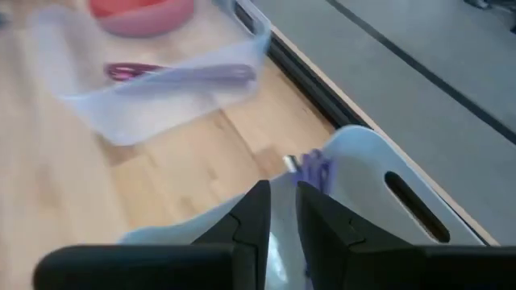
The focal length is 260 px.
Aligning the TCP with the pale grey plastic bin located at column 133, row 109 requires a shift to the left.
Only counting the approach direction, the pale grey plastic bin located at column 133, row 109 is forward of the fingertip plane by 5 in.
